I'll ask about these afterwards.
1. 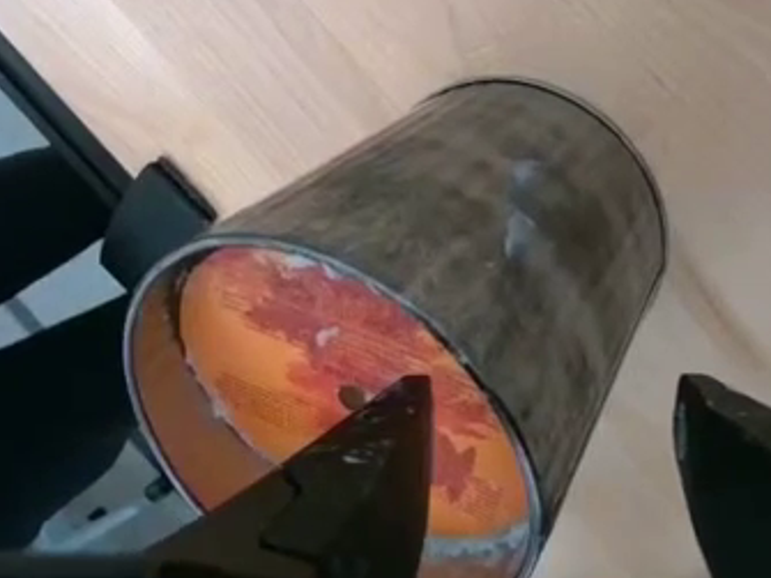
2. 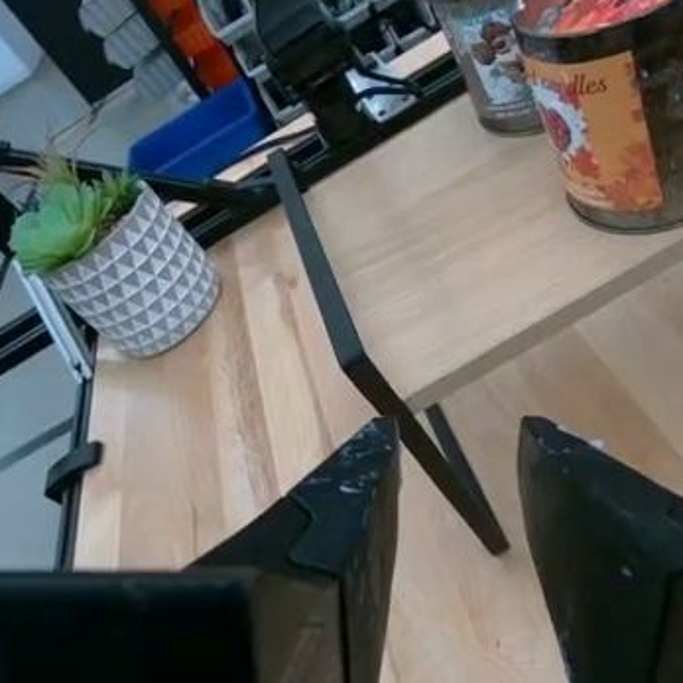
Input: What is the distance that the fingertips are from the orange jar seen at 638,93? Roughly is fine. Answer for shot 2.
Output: 6 inches
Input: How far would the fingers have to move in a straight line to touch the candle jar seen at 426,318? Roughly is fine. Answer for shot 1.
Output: 1 inch
